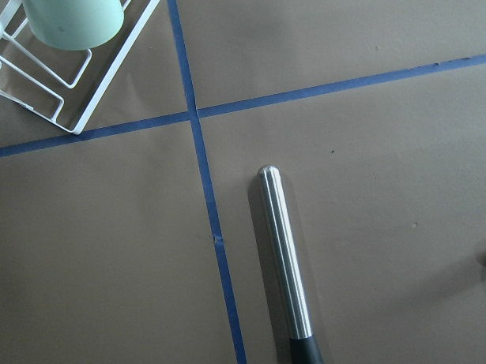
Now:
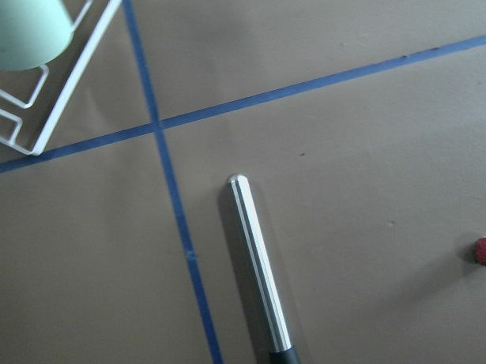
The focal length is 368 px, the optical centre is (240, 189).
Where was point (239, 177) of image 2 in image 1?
[271, 168]
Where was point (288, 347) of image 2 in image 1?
[309, 335]
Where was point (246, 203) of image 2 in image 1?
[277, 194]
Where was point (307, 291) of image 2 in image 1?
[329, 284]
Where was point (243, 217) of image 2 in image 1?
[272, 207]
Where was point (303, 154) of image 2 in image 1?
[333, 151]
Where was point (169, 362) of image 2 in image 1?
[191, 343]
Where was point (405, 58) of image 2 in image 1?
[436, 65]
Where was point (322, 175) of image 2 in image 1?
[350, 172]
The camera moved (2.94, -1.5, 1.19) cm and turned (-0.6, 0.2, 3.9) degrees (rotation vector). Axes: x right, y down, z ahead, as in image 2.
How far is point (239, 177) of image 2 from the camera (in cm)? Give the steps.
In image 1: (271, 168)
Lens distortion: small
With the camera's turn undone = (271, 168) rotated by (0.6, -0.2, -3.9) degrees = (268, 162)
Shift in x = 268 − 239 = 29 px
Pixels from centre = 268 − 240 = 28 px
Depth = (focal length × move right − pixels from centre × move ahead) / shift = (368 × 2.94 − 28 × 1.19) / 29 = (1081.92 − 33.32) / 29 = 1048.6 / 29 = 36.2 cm
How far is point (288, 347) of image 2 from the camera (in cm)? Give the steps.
In image 1: (309, 335)
Lens distortion: small
With the camera's turn undone = (309, 335) rotated by (0.6, -0.2, -3.9) degrees = (317, 326)
Shift in x = 317 − 288 = 29 px
Pixels from centre = 317 − 240 = 77 px
Depth = (focal length × move right − pixels from centre × move ahead) / shift = (368 × 2.94 − 77 × 1.19) / 29 = (1081.92 − 91.63) / 29 = 990.29 / 29 = 34.1 cm
